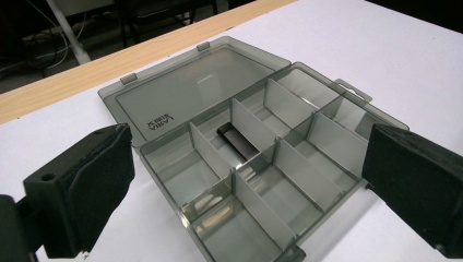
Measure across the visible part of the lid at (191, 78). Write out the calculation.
Actual size: about 19.9 cm
Edge pixels: (117, 120), (252, 45)
Apparent size = sqrt((252 - 117)^2 + (120 - 45)^2) = 154 px
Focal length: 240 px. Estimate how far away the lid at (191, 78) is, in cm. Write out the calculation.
Depth = focal length * actual size / apparent size = 240 * 19.9 / 154 = 31.0 cm
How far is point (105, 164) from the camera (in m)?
0.075
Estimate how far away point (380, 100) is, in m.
0.284
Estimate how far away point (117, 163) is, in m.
0.082
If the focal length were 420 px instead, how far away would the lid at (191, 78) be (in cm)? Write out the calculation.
Depth = focal length * actual size / apparent size = 420 * 19.9 / 154 = 54.3 cm
